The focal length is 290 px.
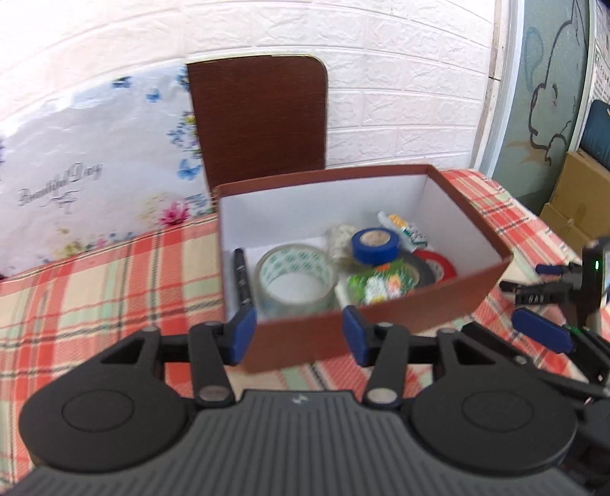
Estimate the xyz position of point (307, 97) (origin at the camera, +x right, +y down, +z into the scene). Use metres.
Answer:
(0.016, -0.226, 0.391)

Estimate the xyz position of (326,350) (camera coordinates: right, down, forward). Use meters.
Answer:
(0.026, 0.092, 0.242)

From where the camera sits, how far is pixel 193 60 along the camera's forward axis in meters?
0.31

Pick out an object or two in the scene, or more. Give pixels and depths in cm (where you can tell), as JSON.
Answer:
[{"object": "flowered white bag", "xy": [95, 176], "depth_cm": 32.9}, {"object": "black tape roll", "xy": [421, 269], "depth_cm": 29.9}, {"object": "brown box", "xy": [416, 314], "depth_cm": 23.3}, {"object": "black pen", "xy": [242, 281]}, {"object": "brown lid", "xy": [259, 118], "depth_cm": 38.5}, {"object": "plaid table", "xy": [95, 282], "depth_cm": 32.5}]

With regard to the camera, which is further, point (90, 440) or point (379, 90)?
point (379, 90)

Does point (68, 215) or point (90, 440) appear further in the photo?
point (68, 215)

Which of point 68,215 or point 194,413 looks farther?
point 68,215

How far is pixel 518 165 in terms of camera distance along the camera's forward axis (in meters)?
0.72

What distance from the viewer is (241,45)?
322 mm

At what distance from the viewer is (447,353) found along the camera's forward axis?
75mm

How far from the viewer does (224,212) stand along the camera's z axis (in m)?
0.32

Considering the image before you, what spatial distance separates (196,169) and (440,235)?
1.172 ft

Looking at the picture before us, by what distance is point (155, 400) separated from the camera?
0.05m

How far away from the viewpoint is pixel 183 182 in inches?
15.67

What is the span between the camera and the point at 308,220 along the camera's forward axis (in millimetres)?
362

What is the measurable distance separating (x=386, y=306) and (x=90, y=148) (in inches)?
16.12

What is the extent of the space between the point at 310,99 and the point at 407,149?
0.877 ft

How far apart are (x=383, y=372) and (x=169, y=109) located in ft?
1.27
